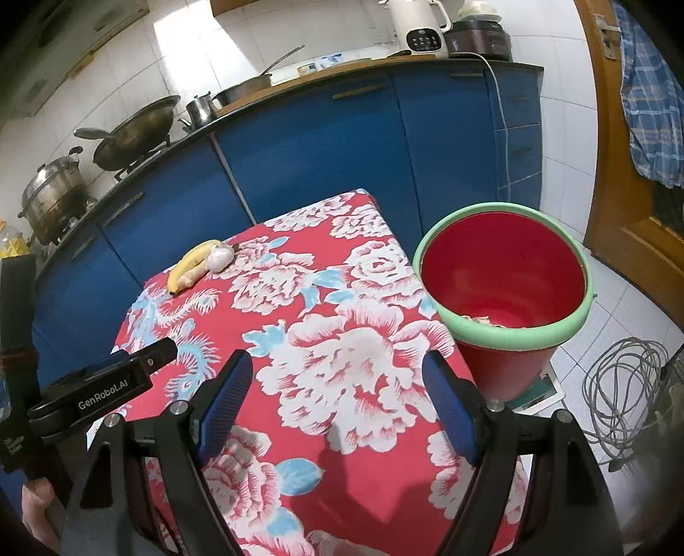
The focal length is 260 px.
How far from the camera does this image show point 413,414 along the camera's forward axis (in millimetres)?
171

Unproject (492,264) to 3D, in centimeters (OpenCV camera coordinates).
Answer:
(26.1, -3.2, 39.4)

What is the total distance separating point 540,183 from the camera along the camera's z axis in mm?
917

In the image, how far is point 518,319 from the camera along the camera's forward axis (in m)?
0.419

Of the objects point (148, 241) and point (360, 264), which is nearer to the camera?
point (360, 264)

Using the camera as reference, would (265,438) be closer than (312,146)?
Yes

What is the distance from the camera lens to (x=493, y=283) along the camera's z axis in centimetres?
41.4

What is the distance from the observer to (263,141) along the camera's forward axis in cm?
52.5

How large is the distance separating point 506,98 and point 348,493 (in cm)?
112.2

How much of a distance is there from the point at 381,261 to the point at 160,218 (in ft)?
1.815

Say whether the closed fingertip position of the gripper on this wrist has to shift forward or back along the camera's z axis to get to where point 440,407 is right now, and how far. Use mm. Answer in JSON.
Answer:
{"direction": "back", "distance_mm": 39}

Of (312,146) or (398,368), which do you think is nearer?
(398,368)

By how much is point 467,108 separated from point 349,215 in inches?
24.36

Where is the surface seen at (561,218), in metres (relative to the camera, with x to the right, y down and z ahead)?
(1.085, -0.316, 0.914)

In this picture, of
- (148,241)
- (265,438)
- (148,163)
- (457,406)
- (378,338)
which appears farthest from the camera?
(148,241)

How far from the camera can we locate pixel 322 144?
0.574m

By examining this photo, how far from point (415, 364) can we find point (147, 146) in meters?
0.907

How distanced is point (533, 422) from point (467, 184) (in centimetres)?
89.8

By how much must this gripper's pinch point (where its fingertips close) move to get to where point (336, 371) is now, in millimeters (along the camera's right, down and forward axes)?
(-4, 39, 90)

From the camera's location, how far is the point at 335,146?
0.588m

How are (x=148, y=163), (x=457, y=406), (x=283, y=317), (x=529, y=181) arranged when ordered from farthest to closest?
(x=529, y=181) → (x=148, y=163) → (x=283, y=317) → (x=457, y=406)

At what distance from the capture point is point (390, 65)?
1.575 ft

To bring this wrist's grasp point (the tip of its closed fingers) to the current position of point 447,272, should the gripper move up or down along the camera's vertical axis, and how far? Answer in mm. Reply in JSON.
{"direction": "up", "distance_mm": 54}

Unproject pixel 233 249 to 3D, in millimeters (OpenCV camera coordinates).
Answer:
(-195, -62, 452)

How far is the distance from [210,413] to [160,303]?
0.459m

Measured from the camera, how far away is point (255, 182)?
57.4 centimetres

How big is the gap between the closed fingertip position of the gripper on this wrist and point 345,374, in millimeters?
94
